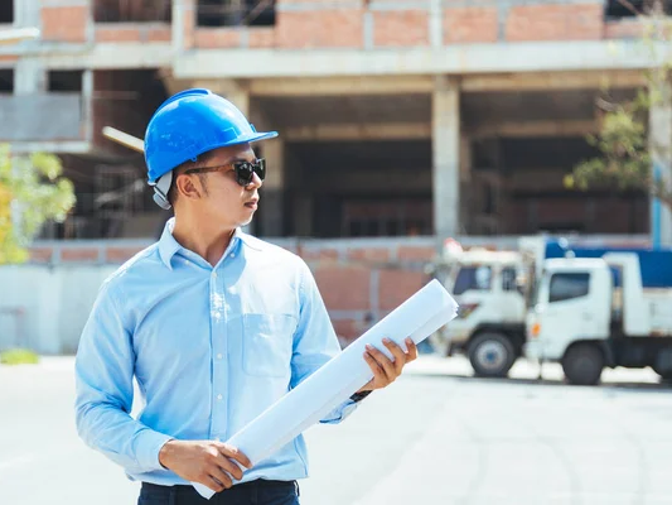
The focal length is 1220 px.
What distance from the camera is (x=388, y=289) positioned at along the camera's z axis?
3796 centimetres

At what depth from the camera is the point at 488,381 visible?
79.1 ft

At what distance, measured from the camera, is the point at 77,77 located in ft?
144

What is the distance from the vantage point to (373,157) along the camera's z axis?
5168 cm

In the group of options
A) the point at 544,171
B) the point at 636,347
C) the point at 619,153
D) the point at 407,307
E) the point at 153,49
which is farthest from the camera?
the point at 544,171

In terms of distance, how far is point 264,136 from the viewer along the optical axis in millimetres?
3255

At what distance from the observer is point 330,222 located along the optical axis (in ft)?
181

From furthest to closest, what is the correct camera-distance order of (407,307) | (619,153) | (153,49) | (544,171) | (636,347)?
(544,171) > (153,49) > (619,153) > (636,347) > (407,307)

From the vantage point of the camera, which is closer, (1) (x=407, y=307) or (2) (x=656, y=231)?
(1) (x=407, y=307)

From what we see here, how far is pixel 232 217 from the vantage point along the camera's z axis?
126 inches

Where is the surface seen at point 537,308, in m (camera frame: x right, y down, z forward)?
(3.93, 1.09, 23.70)

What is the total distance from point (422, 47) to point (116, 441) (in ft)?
114

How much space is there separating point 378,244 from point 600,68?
8.60 meters

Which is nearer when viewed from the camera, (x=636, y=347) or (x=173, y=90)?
(x=636, y=347)

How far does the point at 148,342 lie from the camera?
311 cm

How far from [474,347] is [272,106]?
1940cm

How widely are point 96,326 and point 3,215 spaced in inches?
1031

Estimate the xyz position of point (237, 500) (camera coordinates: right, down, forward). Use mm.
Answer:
(-252, 635, 3125)

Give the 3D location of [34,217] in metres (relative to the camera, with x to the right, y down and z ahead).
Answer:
(-8.09, -0.93, 32.75)

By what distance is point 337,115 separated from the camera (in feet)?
143

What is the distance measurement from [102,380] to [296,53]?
34611 mm

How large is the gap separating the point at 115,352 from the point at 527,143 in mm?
48023

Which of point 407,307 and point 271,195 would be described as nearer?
point 407,307
